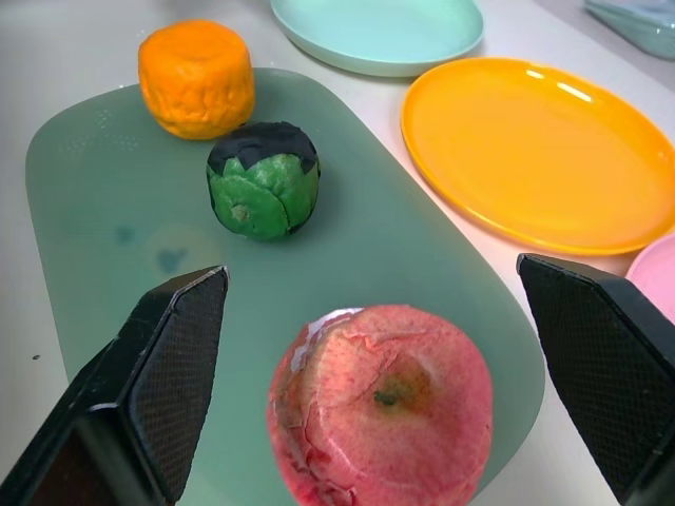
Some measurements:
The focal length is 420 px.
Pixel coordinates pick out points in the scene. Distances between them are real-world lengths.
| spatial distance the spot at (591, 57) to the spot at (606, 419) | 46.9 cm |
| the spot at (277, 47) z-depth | 35.6 cm |
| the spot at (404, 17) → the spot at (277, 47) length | 14.5 cm |
